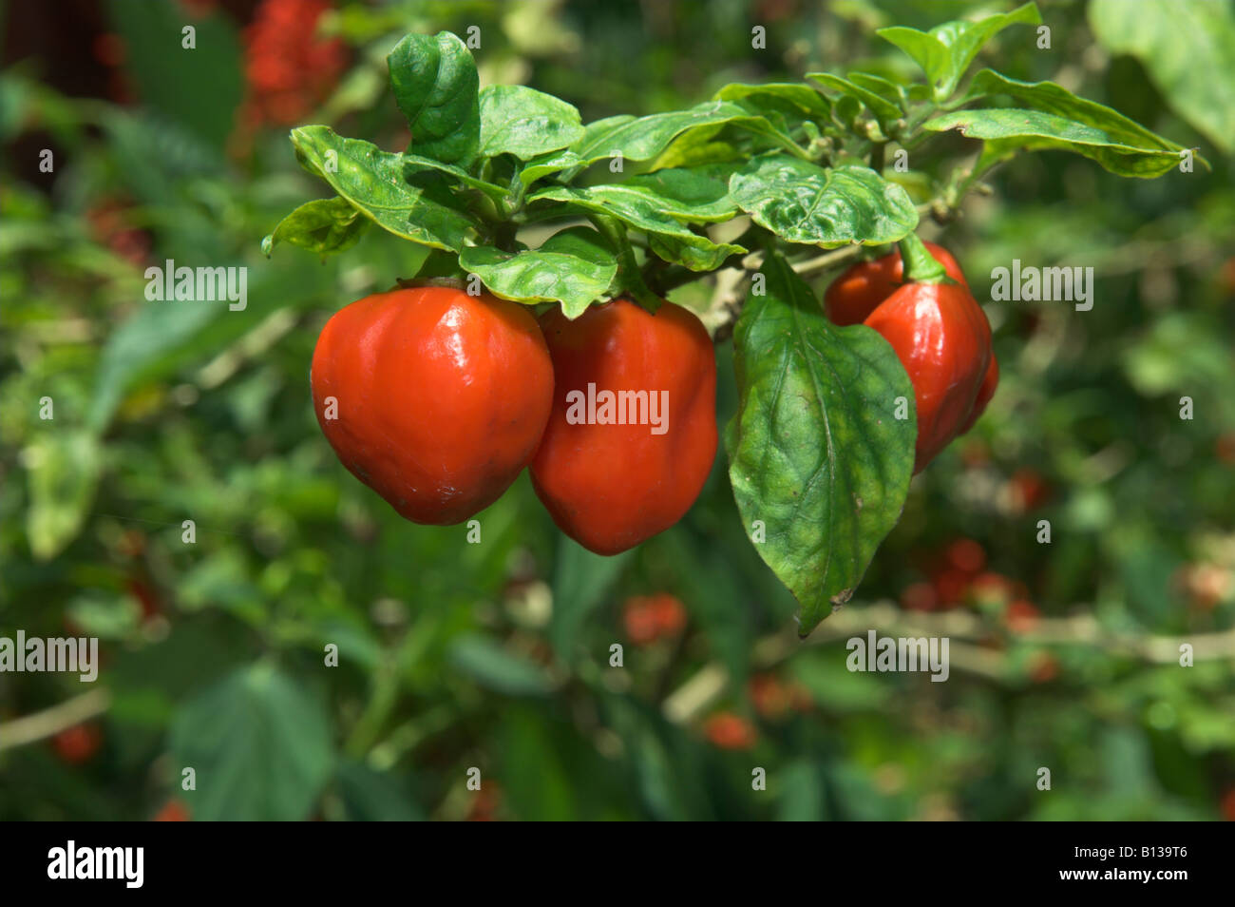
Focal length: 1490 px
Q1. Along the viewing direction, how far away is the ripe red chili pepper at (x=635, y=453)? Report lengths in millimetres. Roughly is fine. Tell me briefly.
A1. Looks like 264 millimeters.

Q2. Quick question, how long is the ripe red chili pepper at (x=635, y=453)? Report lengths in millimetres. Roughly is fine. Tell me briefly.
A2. I'd guess 44 millimeters.

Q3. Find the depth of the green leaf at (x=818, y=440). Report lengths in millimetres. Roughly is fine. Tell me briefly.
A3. The green leaf at (x=818, y=440) sits about 254 millimeters away.

